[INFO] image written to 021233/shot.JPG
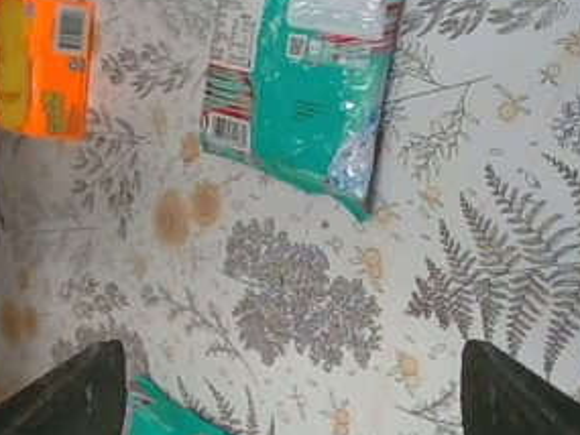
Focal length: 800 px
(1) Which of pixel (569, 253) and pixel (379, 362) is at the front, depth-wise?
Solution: pixel (569, 253)
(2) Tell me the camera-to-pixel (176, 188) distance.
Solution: about 54.5 cm
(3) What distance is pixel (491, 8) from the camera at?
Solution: about 36.6 cm
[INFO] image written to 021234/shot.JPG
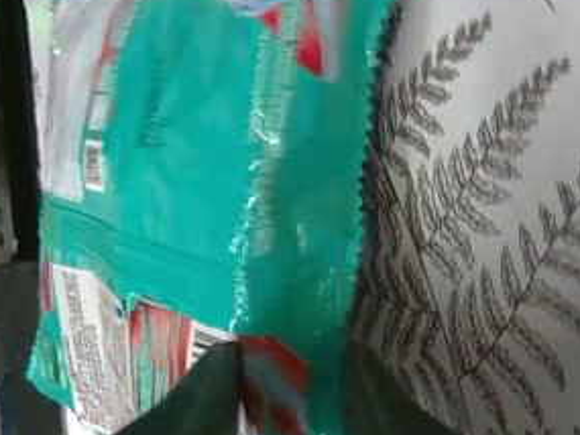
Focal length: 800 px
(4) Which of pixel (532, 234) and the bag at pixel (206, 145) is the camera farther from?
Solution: the bag at pixel (206, 145)
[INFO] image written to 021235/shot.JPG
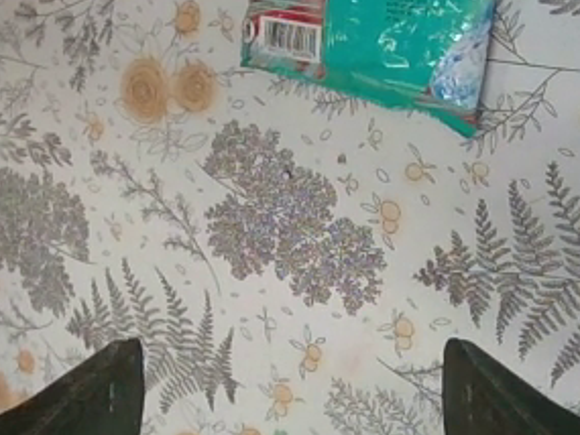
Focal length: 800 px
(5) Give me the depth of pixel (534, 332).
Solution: about 36.5 cm
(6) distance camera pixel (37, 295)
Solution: about 58.6 cm
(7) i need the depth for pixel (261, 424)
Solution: about 47.4 cm
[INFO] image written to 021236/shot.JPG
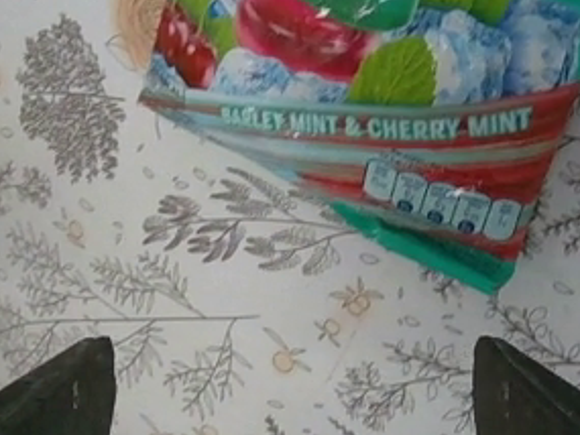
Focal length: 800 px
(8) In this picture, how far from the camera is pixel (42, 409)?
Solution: about 10.7 cm
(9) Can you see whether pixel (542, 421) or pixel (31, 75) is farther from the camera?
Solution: pixel (31, 75)
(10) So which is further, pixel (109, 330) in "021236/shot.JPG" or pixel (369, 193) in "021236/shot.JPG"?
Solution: pixel (109, 330) in "021236/shot.JPG"
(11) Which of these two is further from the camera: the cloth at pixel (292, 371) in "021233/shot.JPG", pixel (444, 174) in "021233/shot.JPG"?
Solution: the cloth at pixel (292, 371) in "021233/shot.JPG"
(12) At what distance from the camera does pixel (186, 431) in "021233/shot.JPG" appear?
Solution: about 52.9 cm
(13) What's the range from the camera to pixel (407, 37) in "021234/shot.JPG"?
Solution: about 15.5 cm
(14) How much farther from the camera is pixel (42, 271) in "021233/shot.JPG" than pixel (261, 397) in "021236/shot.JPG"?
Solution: 39.4 cm
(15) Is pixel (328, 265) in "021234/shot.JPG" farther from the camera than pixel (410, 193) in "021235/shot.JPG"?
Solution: no
